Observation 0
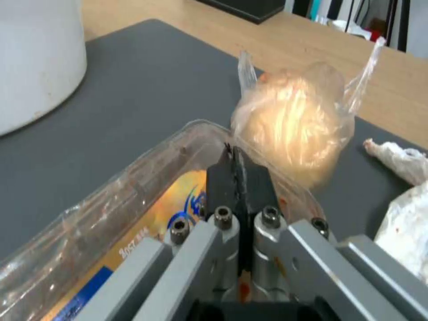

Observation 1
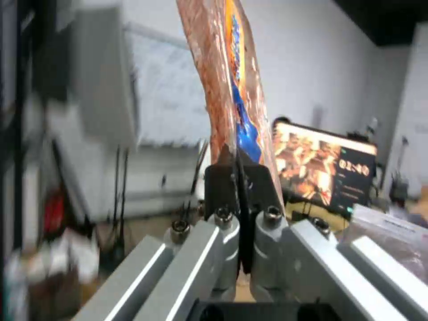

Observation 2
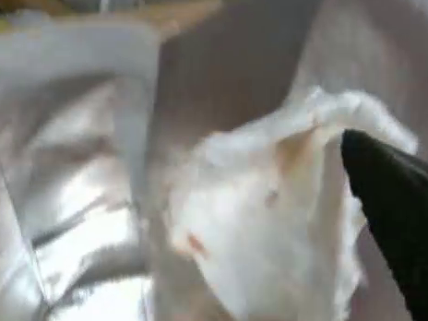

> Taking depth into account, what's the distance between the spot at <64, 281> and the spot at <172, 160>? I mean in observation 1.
Between the spot at <64, 281> and the spot at <172, 160>, the distance is 240.1 centimeters.
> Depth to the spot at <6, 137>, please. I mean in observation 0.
In camera coordinates, the spot at <6, 137> has a depth of 18.2 centimeters.
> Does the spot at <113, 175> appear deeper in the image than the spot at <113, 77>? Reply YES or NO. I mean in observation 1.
YES
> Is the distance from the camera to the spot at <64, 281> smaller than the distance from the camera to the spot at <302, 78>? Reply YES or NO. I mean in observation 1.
YES
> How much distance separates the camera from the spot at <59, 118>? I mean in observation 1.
The camera sees the spot at <59, 118> at a depth of 225.5 centimeters.
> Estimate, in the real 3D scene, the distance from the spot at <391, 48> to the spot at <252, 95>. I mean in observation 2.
Straight-line distance, the spot at <391, 48> to the spot at <252, 95>: 8.5 centimeters.
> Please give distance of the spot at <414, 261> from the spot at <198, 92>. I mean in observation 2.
The real-world distance between the spot at <414, 261> and the spot at <198, 92> is approximately 18.7 centimeters.
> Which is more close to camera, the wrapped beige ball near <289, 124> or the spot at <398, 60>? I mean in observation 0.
Comparing the wrapped beige ball near <289, 124> and the spot at <398, 60>, the smaller distance from the camera belongs to the wrapped beige ball near <289, 124>.
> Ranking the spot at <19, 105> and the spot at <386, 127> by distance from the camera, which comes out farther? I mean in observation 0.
Between the spot at <19, 105> and the spot at <386, 127>, the object deeper in the scene is the spot at <386, 127>.
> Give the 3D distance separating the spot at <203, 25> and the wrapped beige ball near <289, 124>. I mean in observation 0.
The spot at <203, 25> and the wrapped beige ball near <289, 124> are 26.4 centimeters apart.
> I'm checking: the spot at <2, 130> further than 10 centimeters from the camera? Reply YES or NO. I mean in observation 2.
YES
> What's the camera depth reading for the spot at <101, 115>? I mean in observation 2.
The image puts the spot at <101, 115> at a depth of 27.9 centimeters.
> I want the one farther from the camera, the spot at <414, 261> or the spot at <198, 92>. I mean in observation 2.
Measured from the camera, the farther of the spot at <414, 261> and the spot at <198, 92> is the spot at <198, 92>.
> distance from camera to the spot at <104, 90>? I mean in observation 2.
The camera is separated from the spot at <104, 90> by 26.2 centimeters.
